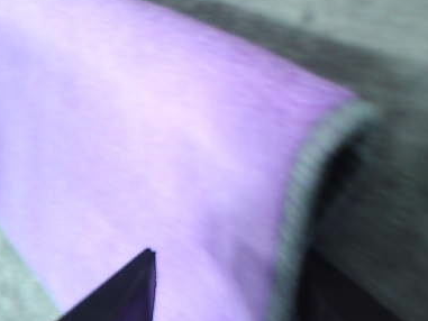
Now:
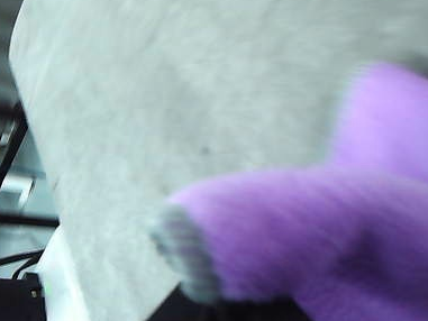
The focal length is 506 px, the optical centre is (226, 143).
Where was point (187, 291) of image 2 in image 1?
on the gripper
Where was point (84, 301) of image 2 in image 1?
out of view
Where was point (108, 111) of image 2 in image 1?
out of view
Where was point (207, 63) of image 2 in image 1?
out of view
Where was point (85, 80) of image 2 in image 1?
out of view
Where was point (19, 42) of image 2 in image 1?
out of view
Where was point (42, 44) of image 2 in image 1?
out of view
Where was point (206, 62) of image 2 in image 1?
out of view
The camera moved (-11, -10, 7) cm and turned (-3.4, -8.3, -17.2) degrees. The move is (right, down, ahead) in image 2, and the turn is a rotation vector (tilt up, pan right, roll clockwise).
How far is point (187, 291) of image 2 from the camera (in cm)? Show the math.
In image 1: it moves with the camera, so can't triangulate
Depth ≈ 9.6 cm
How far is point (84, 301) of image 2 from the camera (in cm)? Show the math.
In image 1: out of view, so can't triangulate
Depth ≈ 36.0 cm
